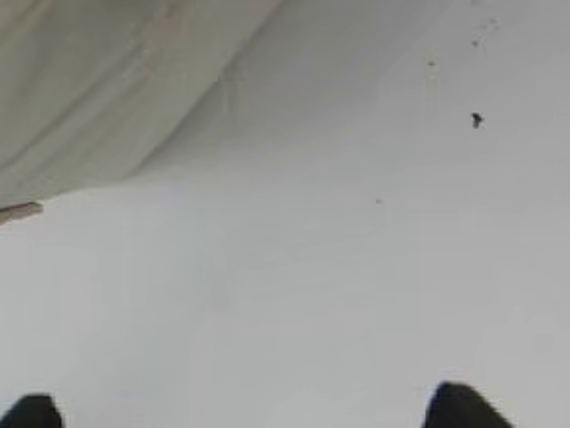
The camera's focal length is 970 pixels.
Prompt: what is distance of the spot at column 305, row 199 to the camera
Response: 28.8 centimeters

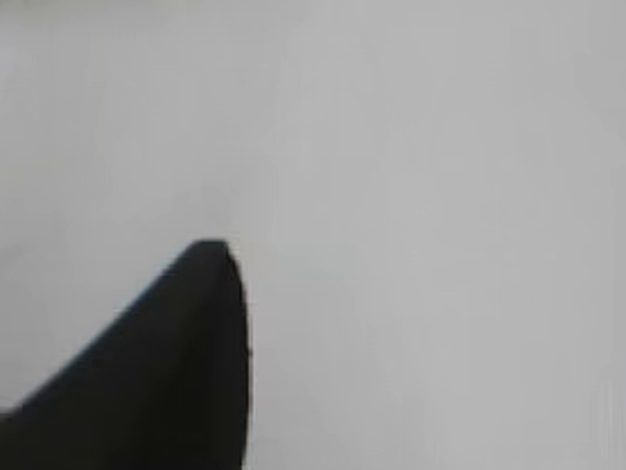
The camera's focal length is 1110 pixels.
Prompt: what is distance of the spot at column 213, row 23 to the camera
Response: 42.3 centimeters

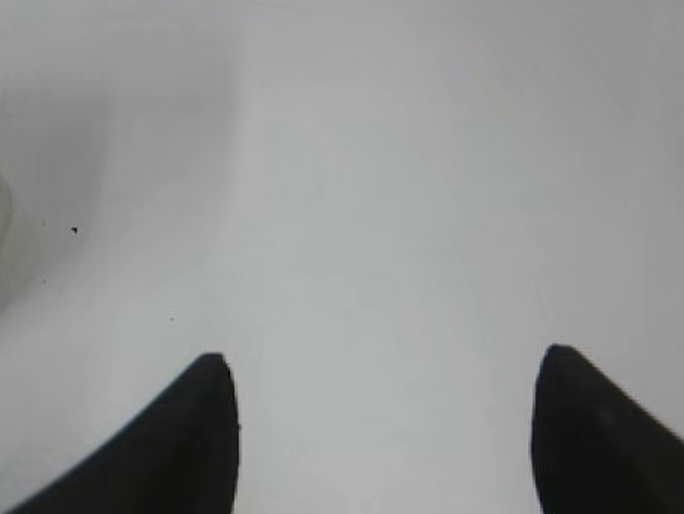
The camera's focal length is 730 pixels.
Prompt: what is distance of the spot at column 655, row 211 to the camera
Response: 39.7 centimeters

